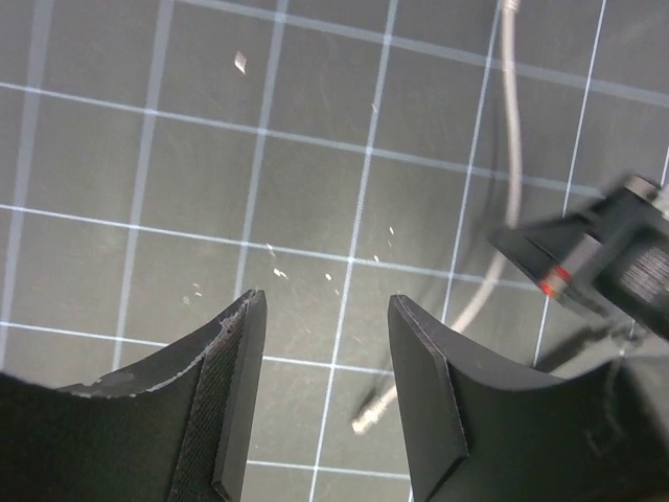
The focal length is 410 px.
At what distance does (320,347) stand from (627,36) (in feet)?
1.476

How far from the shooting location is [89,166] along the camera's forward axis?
379mm

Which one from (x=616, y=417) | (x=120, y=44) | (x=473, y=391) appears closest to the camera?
(x=616, y=417)

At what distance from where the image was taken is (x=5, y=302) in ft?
1.243

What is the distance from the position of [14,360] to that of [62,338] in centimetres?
4.8

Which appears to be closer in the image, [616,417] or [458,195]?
[616,417]

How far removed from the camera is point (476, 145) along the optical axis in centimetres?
41.2

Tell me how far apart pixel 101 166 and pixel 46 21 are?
13.7 centimetres

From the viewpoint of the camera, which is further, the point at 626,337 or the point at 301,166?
the point at 626,337

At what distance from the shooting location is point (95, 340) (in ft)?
1.274

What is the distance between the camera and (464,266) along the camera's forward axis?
1.371 ft

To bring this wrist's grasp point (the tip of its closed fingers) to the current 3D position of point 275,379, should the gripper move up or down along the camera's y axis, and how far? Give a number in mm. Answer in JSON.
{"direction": "down", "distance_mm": 106}

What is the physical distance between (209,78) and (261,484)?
0.401 m

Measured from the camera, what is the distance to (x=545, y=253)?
0.325 metres

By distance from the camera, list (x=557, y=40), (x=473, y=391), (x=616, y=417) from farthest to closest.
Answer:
(x=557, y=40) > (x=473, y=391) > (x=616, y=417)

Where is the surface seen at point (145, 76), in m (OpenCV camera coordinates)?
(-0.177, -0.164, 0.379)

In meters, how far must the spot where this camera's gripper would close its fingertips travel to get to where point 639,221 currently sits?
0.245

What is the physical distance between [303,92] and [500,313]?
29.7 centimetres

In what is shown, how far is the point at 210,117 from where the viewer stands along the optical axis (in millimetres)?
386

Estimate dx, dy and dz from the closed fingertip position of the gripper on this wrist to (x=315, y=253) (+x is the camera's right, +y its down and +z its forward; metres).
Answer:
(-0.017, -0.018, 0.254)

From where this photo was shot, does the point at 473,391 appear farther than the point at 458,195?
No

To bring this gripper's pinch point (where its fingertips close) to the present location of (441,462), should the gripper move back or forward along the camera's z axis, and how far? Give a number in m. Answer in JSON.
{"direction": "back", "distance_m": 0.068}

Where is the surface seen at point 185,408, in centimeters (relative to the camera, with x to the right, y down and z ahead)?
(-2.5, 2.6, 6.8)

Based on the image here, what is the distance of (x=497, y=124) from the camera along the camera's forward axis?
1.353 feet

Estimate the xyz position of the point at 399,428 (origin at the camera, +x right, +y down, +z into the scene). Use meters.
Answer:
(0.066, 0.180, 0.422)

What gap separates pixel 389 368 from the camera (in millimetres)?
417

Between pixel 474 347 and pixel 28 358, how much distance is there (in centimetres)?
43.9
